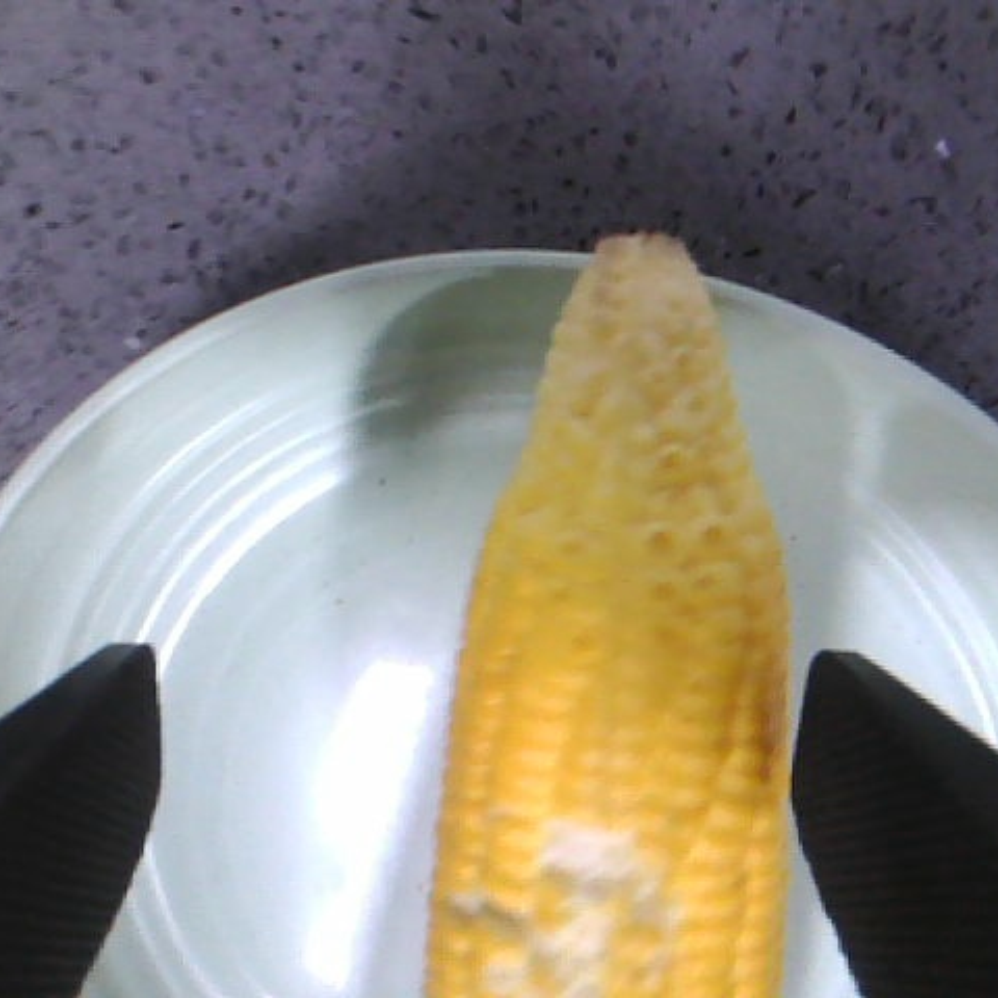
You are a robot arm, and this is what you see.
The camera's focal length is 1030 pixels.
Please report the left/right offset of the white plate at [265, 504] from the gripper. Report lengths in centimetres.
3.4 centimetres left
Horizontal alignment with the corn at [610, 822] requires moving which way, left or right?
Right
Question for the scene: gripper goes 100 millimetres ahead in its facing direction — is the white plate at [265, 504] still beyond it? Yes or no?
No
